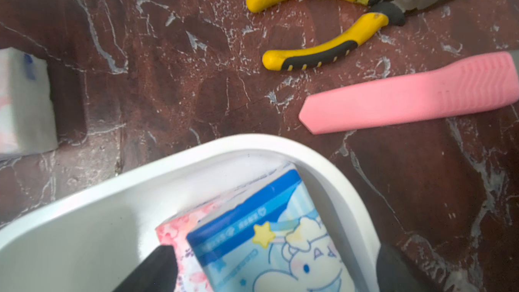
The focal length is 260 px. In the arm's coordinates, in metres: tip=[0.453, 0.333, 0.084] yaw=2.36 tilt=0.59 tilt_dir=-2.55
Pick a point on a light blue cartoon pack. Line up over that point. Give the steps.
Light blue cartoon pack: at (284, 258)
Spot straight below the gripper: (274, 250)
Offset right in the image ≈ 0.004 m
Offset up in the image ≈ -0.004 m
Image right, in the arm's axes = (cos(yaw), sin(yaw)) = (cos(2.36), sin(2.36)) = (-0.710, 0.704)
Image up, in the arm's axes = (-sin(yaw), cos(yaw)) = (-0.704, -0.710)
Move = offset right × image right + offset up × image up = 0.004 × (-0.710, 0.704) + (-0.004) × (-0.704, -0.710) = (0.000, 0.006) m
Goal = tip + move = (0.453, 0.333) + (0.000, 0.006) = (0.453, 0.339) m
Length of the move = √(0.000² + 0.006²) = 0.006 m
Already lined up (within 0.02 m)? 0.006 < 0.02, so yes
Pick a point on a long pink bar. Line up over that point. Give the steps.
Long pink bar: at (416, 92)
Spot straight below the gripper: (274, 250)
Offset right in the image ≈ 0.094 m
Offset up in the image ≈ 0.070 m
Image right, in the arm's axes = (cos(yaw), sin(yaw)) = (cos(2.36), sin(2.36)) = (-0.710, 0.704)
Image up, in the arm's axes = (-sin(yaw), cos(yaw)) = (-0.704, -0.710)
Move = offset right × image right + offset up × image up = 0.094 × (-0.710, 0.704) + 0.070 × (-0.704, -0.710) = (-0.116, 0.016) m
Goal = tip + move = (0.453, 0.333) + (-0.116, 0.016) = (0.337, 0.349) m
Length of the move = √((-0.116)² + 0.016²) = 0.117 m
Already lined up (within 0.02 m)? 0.117 ≥ 0.02, so no
